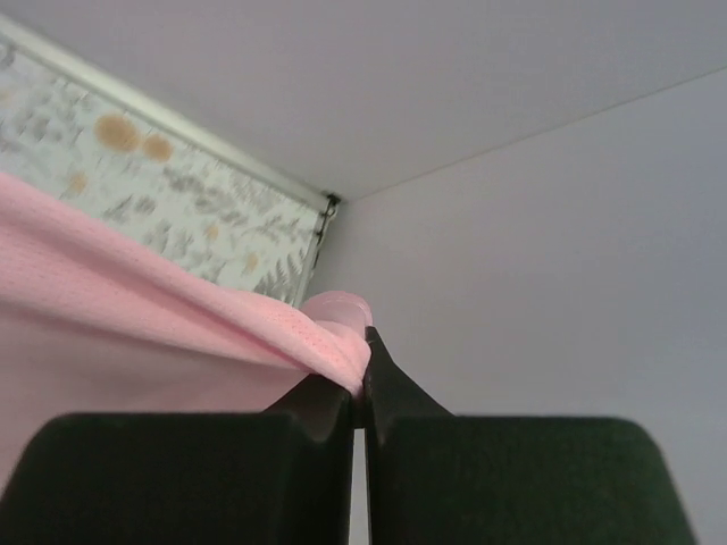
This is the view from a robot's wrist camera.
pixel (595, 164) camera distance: 37.0 cm
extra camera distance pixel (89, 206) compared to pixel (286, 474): 40.2 cm
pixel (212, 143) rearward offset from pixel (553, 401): 20.5 cm
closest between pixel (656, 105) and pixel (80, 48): pixel (656, 105)
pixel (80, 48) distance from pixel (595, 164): 50.5 cm
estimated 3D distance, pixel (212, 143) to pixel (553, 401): 45.7 cm
